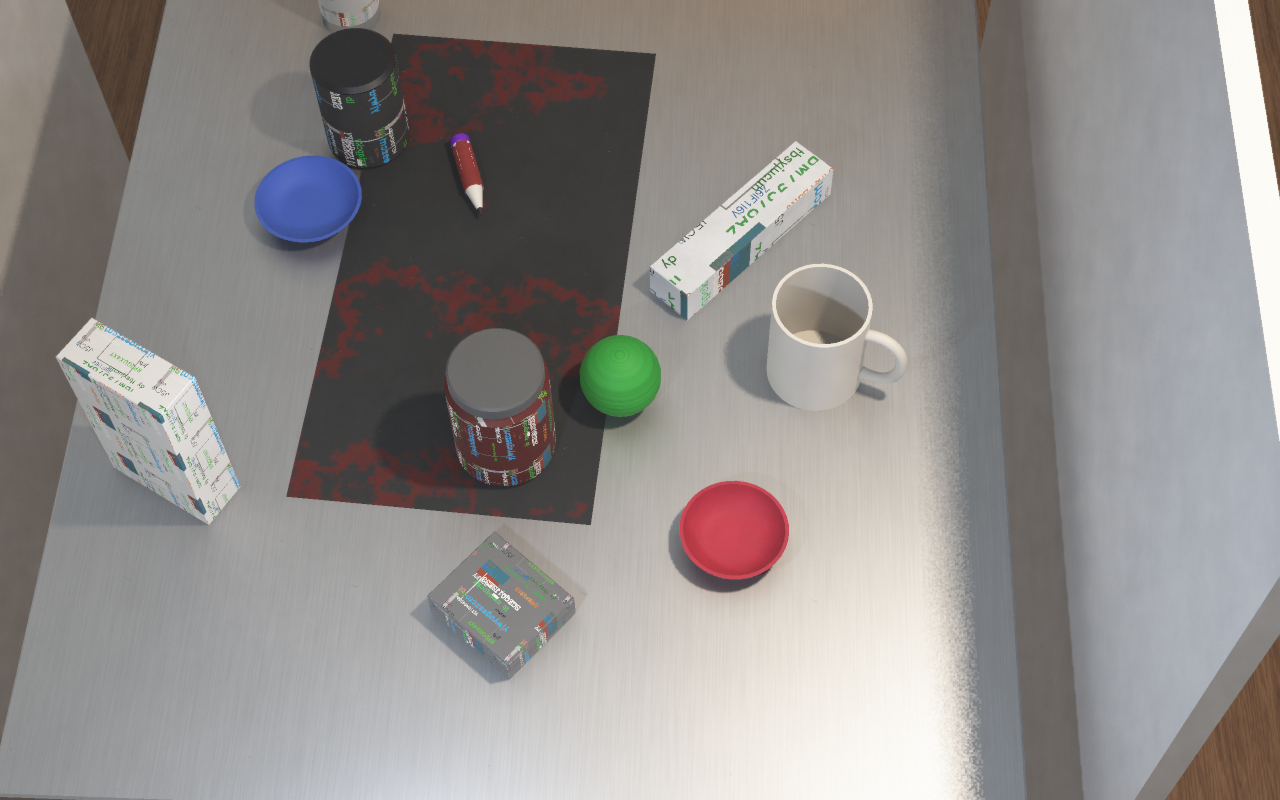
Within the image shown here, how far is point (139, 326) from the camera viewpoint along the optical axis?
5.303 feet

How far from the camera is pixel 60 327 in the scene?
6.967 ft

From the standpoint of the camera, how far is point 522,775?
141.0cm

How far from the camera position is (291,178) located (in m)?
1.683

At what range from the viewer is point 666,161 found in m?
1.699

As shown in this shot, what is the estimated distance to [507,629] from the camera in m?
1.437

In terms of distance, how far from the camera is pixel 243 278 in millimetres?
1640

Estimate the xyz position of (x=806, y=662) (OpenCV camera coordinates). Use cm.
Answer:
(12.8, 20.1, 145.3)

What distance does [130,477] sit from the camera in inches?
60.66

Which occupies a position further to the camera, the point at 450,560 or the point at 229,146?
the point at 229,146

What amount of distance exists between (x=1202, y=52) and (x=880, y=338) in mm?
407

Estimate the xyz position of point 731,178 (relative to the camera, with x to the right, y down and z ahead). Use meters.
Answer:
(0.082, -0.197, 1.688)

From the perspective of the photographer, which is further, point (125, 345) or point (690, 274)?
point (690, 274)

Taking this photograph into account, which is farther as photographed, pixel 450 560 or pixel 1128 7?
pixel 450 560

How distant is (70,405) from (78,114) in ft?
1.091

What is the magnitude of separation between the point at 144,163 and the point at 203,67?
11.8cm

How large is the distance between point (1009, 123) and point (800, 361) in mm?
521
